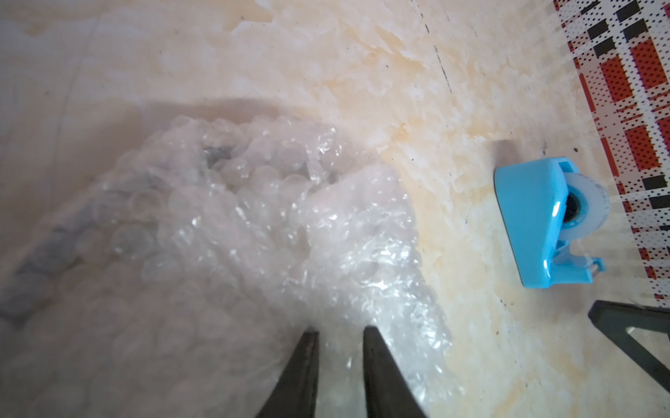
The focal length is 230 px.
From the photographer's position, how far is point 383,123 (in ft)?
0.51

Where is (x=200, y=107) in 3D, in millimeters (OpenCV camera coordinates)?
(-61, -42, 105)

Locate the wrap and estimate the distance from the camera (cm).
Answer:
[253,217], 8.4 cm

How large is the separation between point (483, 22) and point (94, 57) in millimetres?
331

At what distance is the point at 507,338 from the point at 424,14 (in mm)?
258

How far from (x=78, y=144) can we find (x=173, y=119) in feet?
0.10

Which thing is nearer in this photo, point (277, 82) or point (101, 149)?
point (101, 149)

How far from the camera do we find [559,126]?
0.30m

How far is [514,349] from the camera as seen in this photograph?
18.2 cm

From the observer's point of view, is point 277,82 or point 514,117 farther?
point 514,117

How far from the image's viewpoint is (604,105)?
421 mm

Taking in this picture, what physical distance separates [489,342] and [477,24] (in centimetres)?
28.6

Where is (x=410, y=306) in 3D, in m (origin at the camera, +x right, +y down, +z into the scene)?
(0.033, 0.041, 0.104)

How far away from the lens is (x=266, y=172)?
0.09m

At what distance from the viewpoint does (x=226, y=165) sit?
8.5 centimetres

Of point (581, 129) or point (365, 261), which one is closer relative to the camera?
point (365, 261)

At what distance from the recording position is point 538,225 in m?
0.19

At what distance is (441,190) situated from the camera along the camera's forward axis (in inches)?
6.80
